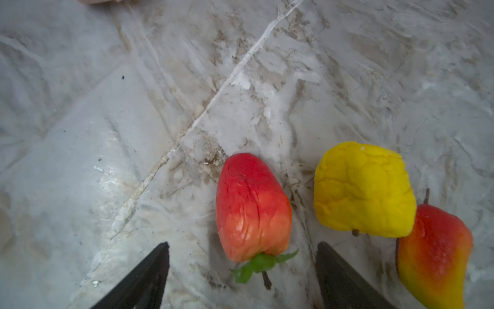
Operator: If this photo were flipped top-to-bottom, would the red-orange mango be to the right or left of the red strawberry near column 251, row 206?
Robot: right
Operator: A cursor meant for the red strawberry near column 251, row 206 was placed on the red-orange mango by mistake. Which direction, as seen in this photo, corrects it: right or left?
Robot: left
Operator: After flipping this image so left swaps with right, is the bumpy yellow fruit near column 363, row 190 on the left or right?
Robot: left
